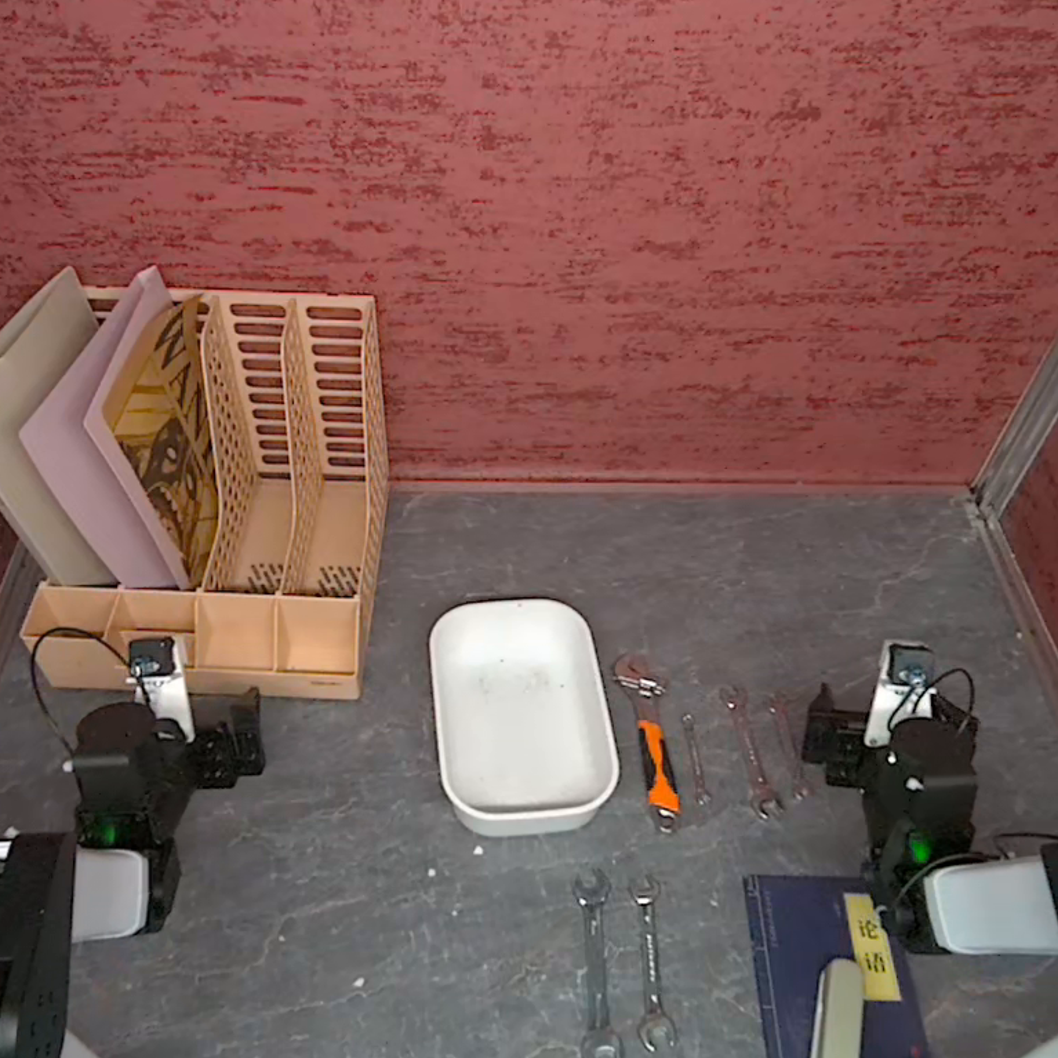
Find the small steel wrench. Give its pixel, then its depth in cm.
(731, 704), 103.8 cm
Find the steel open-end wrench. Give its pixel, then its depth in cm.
(591, 890), 91.3 cm
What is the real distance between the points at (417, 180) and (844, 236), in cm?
43.3
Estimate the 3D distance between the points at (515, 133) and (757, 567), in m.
0.547
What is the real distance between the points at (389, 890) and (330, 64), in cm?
73.5
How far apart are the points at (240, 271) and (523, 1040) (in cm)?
78.5
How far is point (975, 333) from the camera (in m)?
1.098
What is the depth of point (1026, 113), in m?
0.909
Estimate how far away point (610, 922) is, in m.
0.896
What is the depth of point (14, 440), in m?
0.872
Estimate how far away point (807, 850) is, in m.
0.941
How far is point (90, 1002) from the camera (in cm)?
85.0
